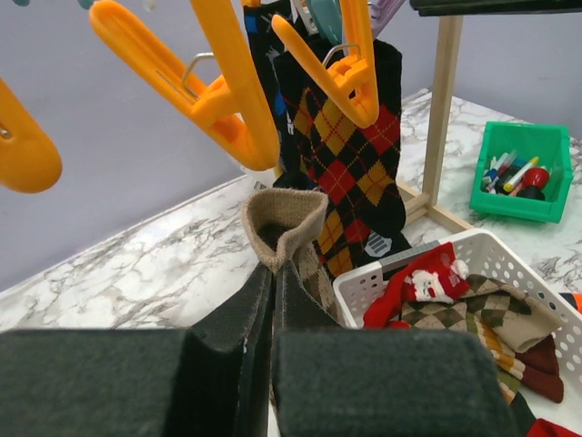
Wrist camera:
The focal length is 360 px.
Compute the depth of point (485, 150) in camera coordinates. Use cm. No need to be exact. Write numbers in words. fifty-seven centimetres
Of point (118, 401) and point (436, 187), is the latter farther from the camera? yes
Of point (549, 315) and point (527, 129), which lies nearer to the camera? point (549, 315)
Depth to point (405, 90), please. Use cm. No need to be exact. Write numbers in words. ninety-one centimetres
What's the length of the vector from point (527, 129) to point (405, 90), in cm? No need to be exact. Write numbers in words. thirty-eight centimetres
What's the camera depth reading for point (489, 282), in cm? No need to be exact. Write numbers in words. forty-one centimetres
